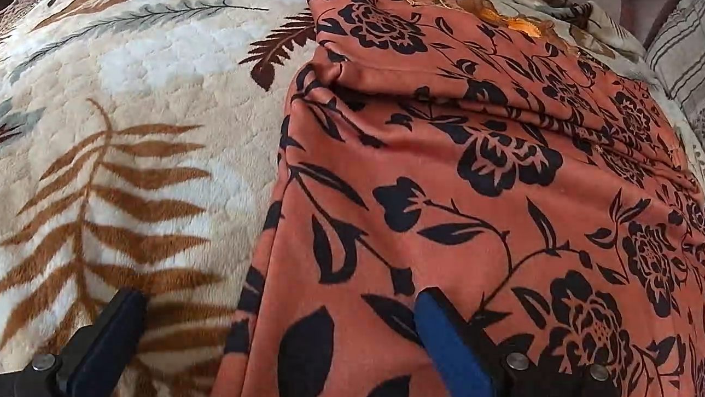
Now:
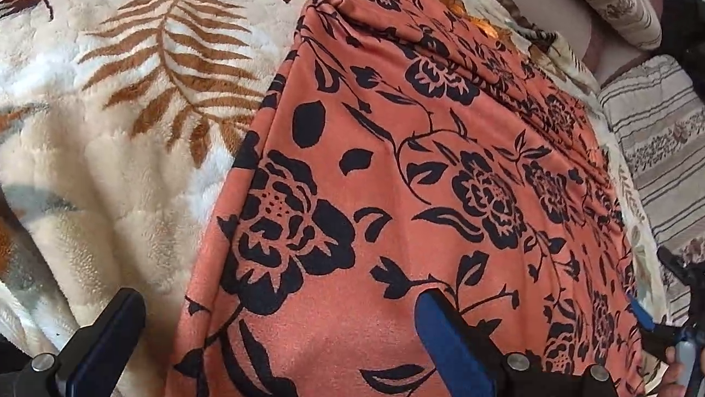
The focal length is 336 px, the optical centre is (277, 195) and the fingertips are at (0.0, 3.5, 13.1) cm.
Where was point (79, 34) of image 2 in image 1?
out of view
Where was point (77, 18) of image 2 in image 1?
out of view
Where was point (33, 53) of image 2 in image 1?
out of view
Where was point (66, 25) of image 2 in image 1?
out of view
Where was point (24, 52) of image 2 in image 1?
out of view
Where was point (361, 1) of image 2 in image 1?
[370, 56]
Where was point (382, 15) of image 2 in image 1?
[403, 71]
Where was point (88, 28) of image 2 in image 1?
[3, 230]
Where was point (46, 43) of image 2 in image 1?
out of view
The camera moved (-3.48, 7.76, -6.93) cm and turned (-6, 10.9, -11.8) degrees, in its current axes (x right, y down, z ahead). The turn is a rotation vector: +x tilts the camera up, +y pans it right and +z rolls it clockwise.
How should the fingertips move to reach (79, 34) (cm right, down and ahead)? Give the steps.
Match in image 1: out of view, so can't triangulate
Depth by eye ~ 15.6 cm
Right of the camera ~ -11.7 cm
Down from the camera ~ -9.5 cm
From the fingertips = (right, down, depth) - fingertips = (-11.7, -9.5, 15.6) - (0.0, 3.5, 13.1) = (-11.7, -13.0, 2.5) cm
Is that point where the fingertips would close? no
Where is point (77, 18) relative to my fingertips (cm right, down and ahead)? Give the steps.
Match in image 1: out of view, so can't triangulate
Depth by eye ~ 16.4 cm
Right of the camera ~ -12.8 cm
Down from the camera ~ -11.3 cm
From the fingertips = (right, down, depth) - fingertips = (-12.8, -11.3, 16.4) - (0.0, 3.5, 13.1) = (-12.8, -14.8, 3.3) cm
Is that point where the fingertips would close? no
